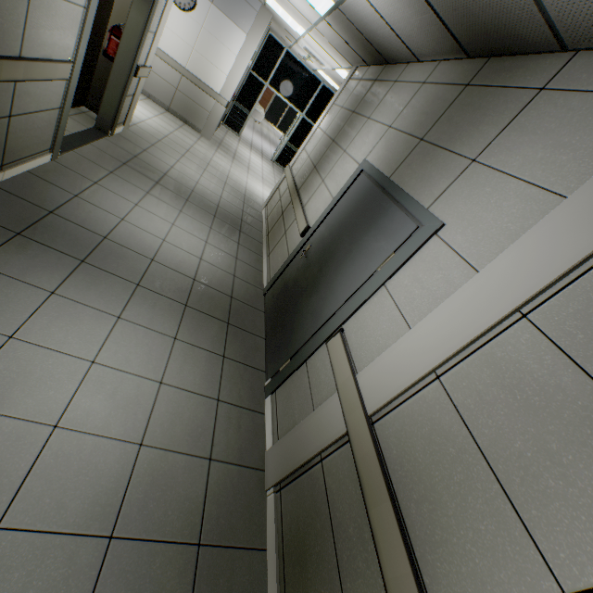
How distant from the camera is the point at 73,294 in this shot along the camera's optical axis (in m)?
2.47

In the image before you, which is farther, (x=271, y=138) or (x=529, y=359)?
(x=271, y=138)

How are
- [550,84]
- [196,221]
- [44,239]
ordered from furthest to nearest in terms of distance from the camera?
[196,221], [44,239], [550,84]

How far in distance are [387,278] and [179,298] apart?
2.18 metres

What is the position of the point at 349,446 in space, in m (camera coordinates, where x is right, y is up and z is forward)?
(0.33, -0.92, 1.82)

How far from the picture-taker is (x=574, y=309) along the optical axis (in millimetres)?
1183

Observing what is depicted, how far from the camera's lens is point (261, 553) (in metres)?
1.96

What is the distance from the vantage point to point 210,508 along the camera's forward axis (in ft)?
6.46

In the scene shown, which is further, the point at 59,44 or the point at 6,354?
the point at 59,44

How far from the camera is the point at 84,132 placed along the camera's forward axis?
4.42 metres

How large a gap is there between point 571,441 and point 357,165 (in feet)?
10.9

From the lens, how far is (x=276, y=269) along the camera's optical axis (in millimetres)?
4383

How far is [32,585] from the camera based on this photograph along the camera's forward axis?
133cm

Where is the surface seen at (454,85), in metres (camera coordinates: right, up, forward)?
(1.38, 1.84, 2.59)

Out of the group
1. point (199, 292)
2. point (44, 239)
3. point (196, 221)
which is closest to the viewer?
point (44, 239)

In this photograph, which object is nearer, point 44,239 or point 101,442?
point 101,442

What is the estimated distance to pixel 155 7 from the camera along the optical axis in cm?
410

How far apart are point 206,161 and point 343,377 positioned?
6.65 meters

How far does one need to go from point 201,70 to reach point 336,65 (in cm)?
349

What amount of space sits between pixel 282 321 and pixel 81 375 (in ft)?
6.22

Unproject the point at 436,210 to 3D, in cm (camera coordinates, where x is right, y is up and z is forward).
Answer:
(99, 60, 209)

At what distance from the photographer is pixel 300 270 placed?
3.59 m

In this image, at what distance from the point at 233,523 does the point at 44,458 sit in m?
1.20
